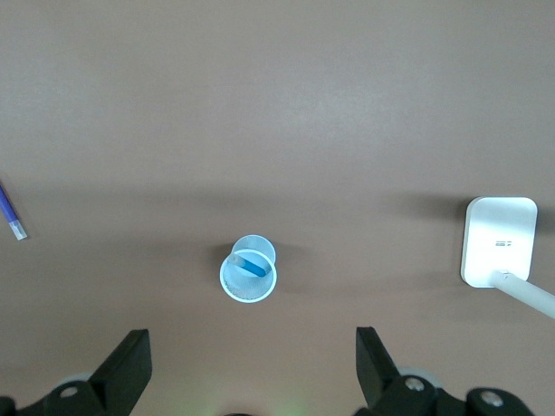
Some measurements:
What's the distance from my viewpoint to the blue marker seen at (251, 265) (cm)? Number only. 61.7
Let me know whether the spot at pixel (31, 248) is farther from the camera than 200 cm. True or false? False.
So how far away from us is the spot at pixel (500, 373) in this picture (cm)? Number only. 68.7
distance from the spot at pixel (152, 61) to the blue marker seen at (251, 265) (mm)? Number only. 388
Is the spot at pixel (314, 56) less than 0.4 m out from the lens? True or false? False.
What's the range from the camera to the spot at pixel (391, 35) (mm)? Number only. 579
